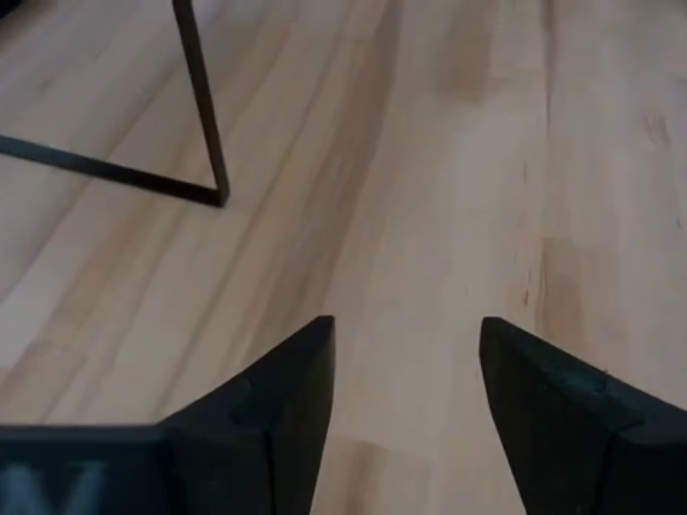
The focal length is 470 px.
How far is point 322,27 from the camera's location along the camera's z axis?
14.23 inches

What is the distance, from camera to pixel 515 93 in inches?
13.26

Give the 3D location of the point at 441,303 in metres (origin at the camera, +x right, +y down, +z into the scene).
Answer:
(0.051, 0.024, 0.235)

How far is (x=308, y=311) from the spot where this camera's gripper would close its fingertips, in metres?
0.124

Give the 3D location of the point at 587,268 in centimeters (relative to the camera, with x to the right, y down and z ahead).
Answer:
(13.9, 0.6, 25.5)

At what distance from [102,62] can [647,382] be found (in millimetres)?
379

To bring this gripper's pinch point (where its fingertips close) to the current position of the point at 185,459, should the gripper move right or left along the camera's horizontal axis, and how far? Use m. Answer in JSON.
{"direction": "left", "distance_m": 0.030}

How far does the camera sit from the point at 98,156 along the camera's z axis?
27.1cm

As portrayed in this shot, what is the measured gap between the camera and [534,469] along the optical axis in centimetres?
7.8

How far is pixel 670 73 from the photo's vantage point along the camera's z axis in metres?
0.371

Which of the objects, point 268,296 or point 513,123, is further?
point 513,123

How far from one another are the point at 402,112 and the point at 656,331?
20.3 centimetres

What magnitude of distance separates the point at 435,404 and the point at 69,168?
23.2 centimetres

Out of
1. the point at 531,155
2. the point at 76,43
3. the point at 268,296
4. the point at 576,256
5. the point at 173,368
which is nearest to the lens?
the point at 173,368

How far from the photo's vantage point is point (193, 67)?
7.51 inches

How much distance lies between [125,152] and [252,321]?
0.133 meters

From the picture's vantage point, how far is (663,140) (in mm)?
323

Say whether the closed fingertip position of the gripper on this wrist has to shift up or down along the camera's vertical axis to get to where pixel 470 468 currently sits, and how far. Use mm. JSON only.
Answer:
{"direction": "down", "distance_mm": 70}

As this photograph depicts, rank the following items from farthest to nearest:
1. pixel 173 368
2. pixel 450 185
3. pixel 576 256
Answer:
1. pixel 450 185
2. pixel 576 256
3. pixel 173 368

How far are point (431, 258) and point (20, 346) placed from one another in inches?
7.73

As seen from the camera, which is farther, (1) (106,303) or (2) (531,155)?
(2) (531,155)

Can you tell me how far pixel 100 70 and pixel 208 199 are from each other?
133mm

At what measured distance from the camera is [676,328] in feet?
0.780

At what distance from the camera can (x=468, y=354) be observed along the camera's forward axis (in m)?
0.222

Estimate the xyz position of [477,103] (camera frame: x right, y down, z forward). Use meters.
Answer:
(0.096, -0.110, 0.327)

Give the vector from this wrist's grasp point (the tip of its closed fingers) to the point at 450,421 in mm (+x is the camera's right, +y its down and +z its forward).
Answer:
(30, 53, 95)
